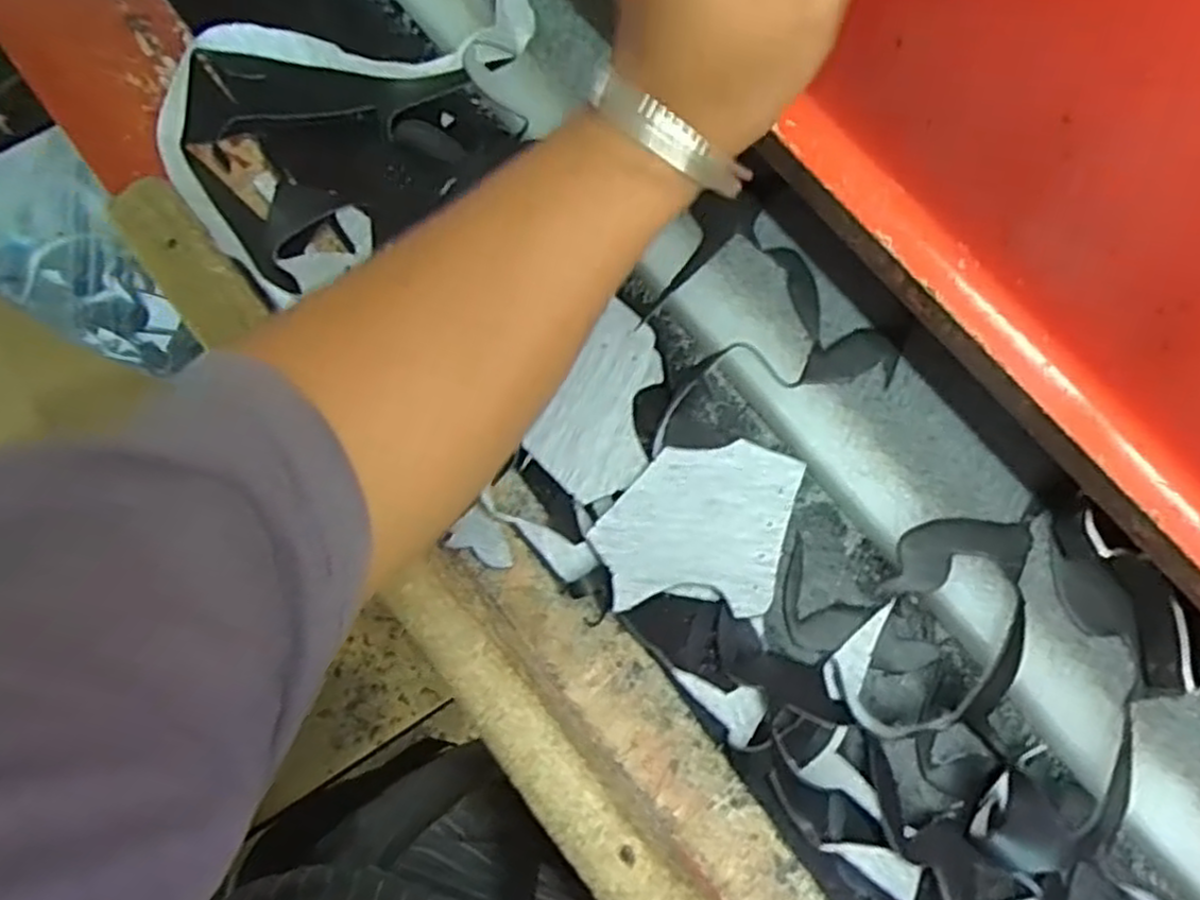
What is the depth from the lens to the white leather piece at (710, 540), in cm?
44.5
